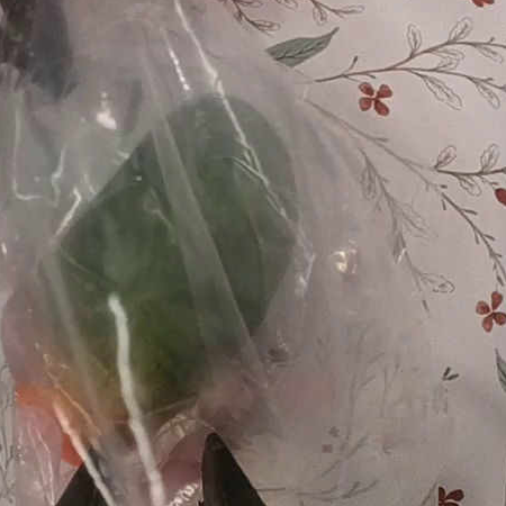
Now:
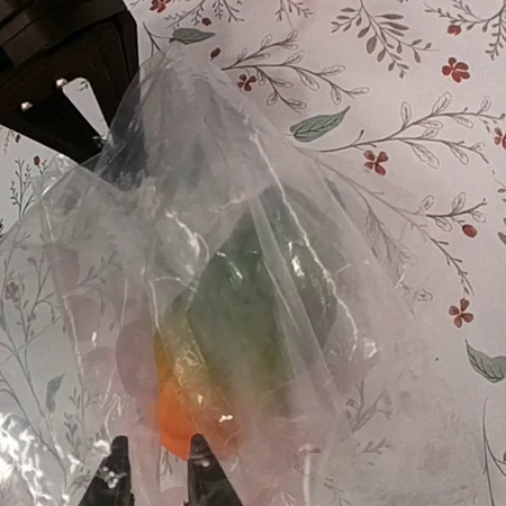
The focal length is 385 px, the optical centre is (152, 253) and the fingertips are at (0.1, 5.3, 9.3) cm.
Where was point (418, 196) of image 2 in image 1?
[435, 145]
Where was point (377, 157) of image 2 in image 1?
[377, 92]
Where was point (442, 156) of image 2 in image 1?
[465, 95]
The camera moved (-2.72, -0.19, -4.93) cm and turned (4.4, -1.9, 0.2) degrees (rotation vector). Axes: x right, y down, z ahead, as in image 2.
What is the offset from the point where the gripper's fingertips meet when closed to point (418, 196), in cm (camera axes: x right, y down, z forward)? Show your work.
Match in image 1: (435, 145)
Lens distortion: too large to triangulate
Depth ≈ 15.1 cm
Right of the camera ≈ 12.7 cm
Down from the camera ≈ -2.7 cm
Offset = (right, down, depth) - fingertips = (12.7, -2.7, 15.1) - (0.1, 5.3, 9.3) = (12.6, -8.0, 5.8) cm
Between the fingers? no
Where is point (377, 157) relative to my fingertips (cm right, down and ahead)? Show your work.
Match in image 1: (377, 92)
Lens distortion: too large to triangulate
Depth ≈ 16.3 cm
Right of the camera ≈ 11.1 cm
Down from the camera ≈ -4.7 cm
Offset = (right, down, depth) - fingertips = (11.1, -4.7, 16.3) - (0.1, 5.3, 9.3) = (11.0, -10.0, 7.0) cm
Between the fingers? no
